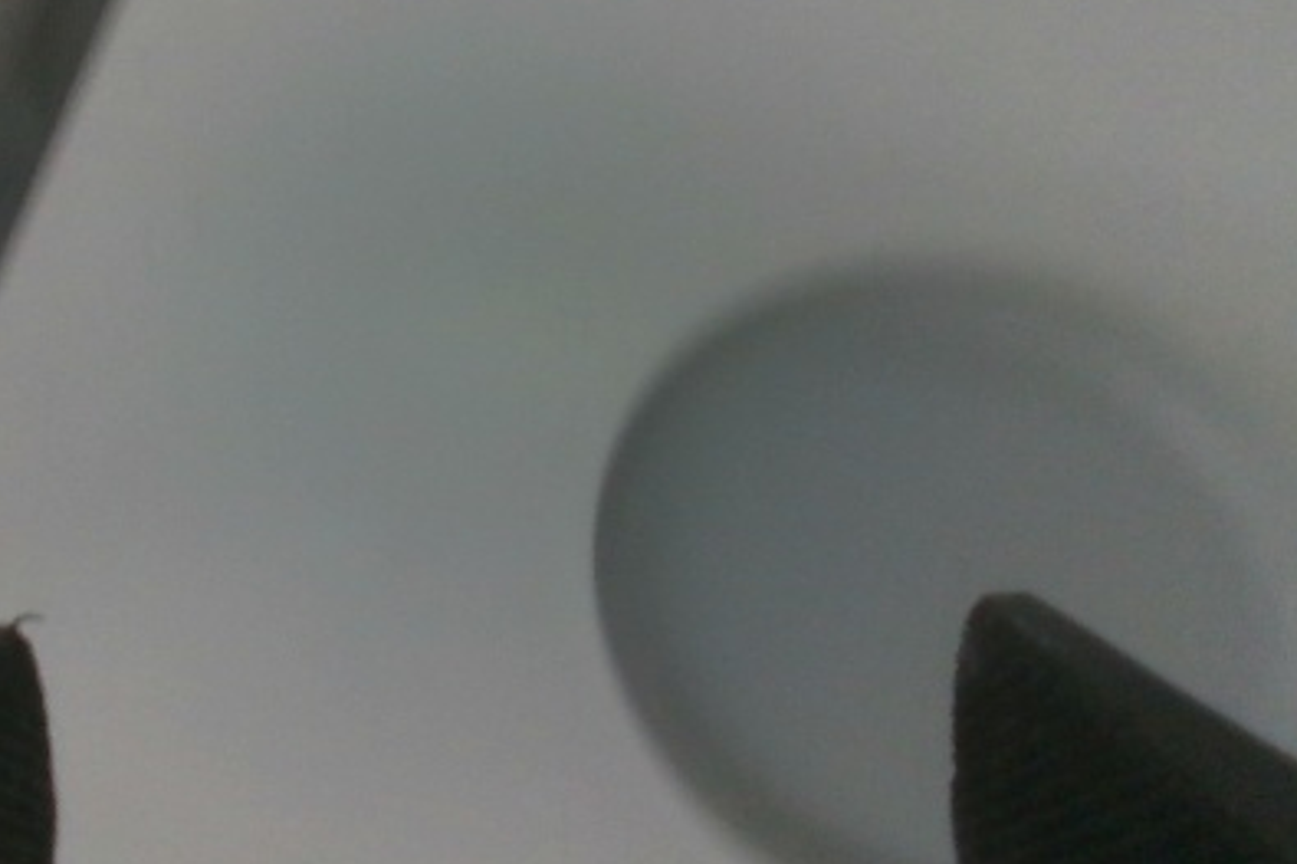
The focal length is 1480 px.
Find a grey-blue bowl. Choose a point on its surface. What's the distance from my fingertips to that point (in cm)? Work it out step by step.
Where the fingertips would meet: pixel (522, 697), depth ~ 11.9 cm
Grey-blue bowl: pixel (921, 560), depth ~ 37.8 cm
Ahead = object depth - fingertip depth = 37.8 - 11.9 = 25.9 cm
Right of the fingertips ~ 10.9 cm
Down from the fingertips ~ 2.7 cm
Straight-line distance = sqrt(ahead**2 + right**2 + down**2) = sqrt(25.9**2 + 10.9**2 + 2.7**2) = 28.2 cm
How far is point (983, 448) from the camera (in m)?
0.392
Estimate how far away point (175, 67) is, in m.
0.454
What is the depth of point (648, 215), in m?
0.429
